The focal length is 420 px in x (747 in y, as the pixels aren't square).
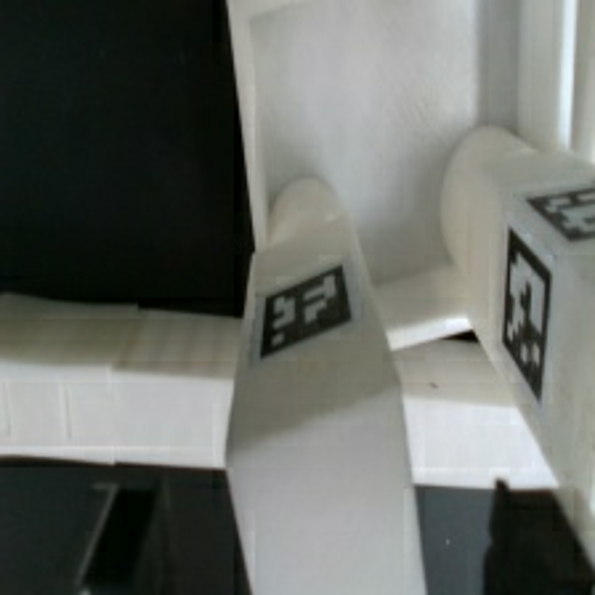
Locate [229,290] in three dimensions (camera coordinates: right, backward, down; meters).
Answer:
(-0.028, -0.165, 0.000)

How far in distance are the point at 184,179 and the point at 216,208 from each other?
0.01 m

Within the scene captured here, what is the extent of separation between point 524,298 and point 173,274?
0.12m

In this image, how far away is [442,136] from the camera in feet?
0.51

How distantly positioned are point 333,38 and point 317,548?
104mm

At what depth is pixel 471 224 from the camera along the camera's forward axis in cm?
14.2

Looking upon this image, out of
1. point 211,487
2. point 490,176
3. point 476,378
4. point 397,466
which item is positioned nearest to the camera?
point 397,466

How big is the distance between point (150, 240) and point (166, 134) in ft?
0.08

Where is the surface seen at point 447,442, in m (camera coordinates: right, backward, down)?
(0.052, -0.151, 0.030)

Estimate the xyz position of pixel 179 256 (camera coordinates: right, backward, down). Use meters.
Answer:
(-0.047, -0.161, -0.008)

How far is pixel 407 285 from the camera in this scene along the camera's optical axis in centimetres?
16.4

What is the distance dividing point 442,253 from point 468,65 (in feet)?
0.13

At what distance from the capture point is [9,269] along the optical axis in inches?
6.28

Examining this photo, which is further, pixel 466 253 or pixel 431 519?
pixel 431 519

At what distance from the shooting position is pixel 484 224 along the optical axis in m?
0.13

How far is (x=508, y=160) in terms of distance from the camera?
13.8 cm

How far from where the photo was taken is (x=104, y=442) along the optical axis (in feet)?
0.47

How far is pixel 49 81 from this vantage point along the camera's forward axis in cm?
14.7

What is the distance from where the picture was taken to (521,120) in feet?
0.51

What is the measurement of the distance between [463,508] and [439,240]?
77 millimetres

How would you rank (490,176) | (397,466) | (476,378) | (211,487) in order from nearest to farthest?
(397,466), (490,176), (476,378), (211,487)

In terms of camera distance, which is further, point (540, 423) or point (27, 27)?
point (27, 27)

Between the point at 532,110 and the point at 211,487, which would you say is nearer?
the point at 532,110
